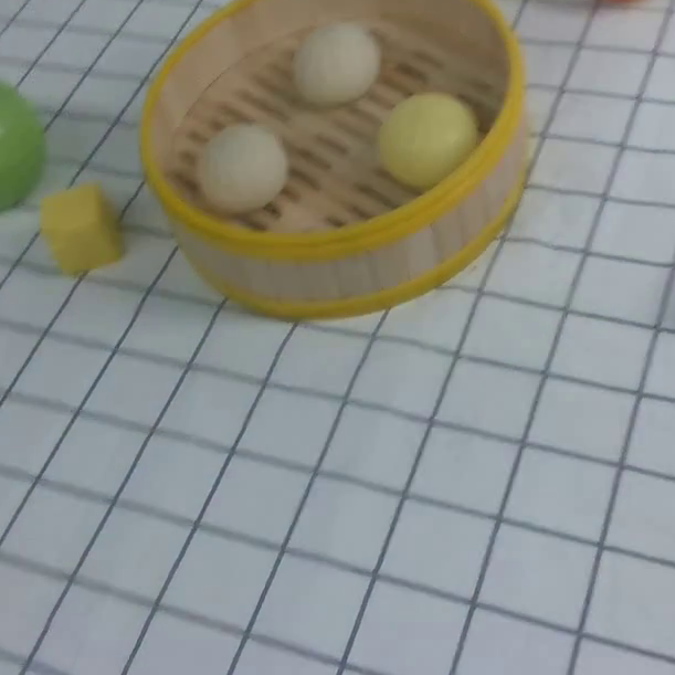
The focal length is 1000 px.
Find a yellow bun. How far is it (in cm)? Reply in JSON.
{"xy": [426, 140], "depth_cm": 54.4}
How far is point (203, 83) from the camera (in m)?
0.63
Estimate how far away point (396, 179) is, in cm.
57.0
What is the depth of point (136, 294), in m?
0.59
